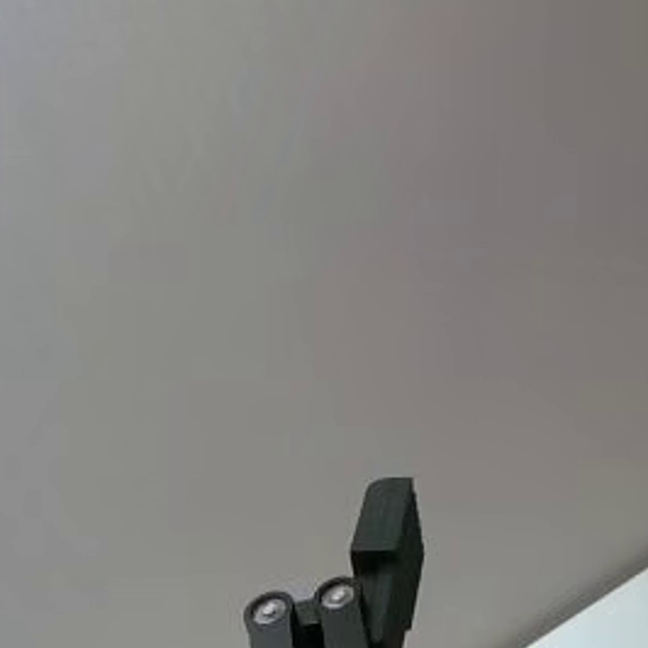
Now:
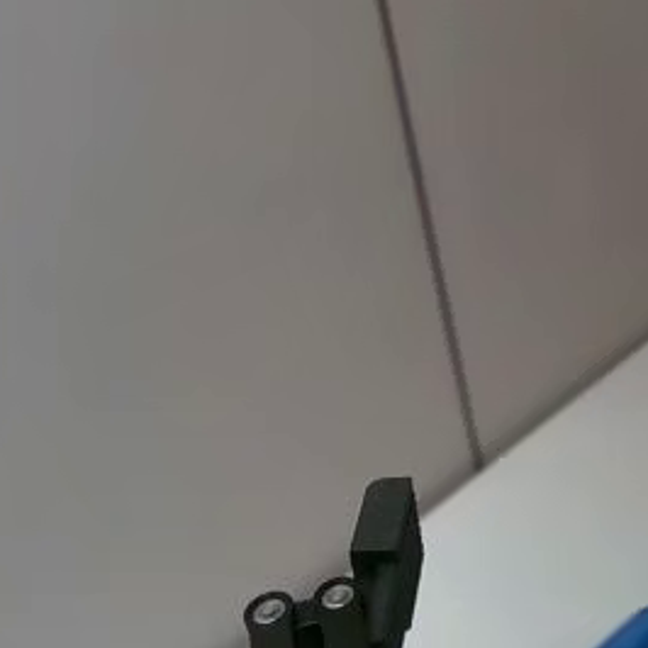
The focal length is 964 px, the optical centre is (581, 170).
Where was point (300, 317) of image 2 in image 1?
[611, 324]
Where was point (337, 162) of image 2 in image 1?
[637, 187]
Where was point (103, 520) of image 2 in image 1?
[456, 486]
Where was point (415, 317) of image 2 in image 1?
out of view
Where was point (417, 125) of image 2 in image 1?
out of view
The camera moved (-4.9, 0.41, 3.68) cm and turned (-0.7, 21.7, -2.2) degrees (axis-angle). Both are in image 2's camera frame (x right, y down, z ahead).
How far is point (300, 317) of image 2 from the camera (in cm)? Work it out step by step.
Same point in image 1: (611, 324)
Lens distortion: small
Without the rotation = (611, 324) rotated by (0.7, -21.7, 2.2) degrees = (226, 315)
Disparity in x = 226 - 300 = -74 px
Pixels from centre = 226 - 581 = -355 px
Depth = (focal length * move right - pixels from centre * move ahead) / disparity = (964 * (-4.9) - (-355) * 3.68) / (-74) = (-4723.6 - (-1306.4)) / (-74) = -3417.2 / (-74) = 46.2 cm
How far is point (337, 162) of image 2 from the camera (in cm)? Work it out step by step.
Same point in image 1: (637, 187)
Lens distortion: small
Without the rotation = (637, 187) rotated by (0.7, -21.7, 2.2) degrees = (260, 171)
Disparity in x = 260 - 337 = -77 px
Pixels from centre = 260 - 581 = -321 px
Depth = (focal length * move right - pixels from centre * move ahead) / disparity = (964 * (-4.9) - (-321) * 3.68) / (-77) = (-4723.6 - (-1181.28)) / (-77) = -3542.32 / (-77) = 46.0 cm
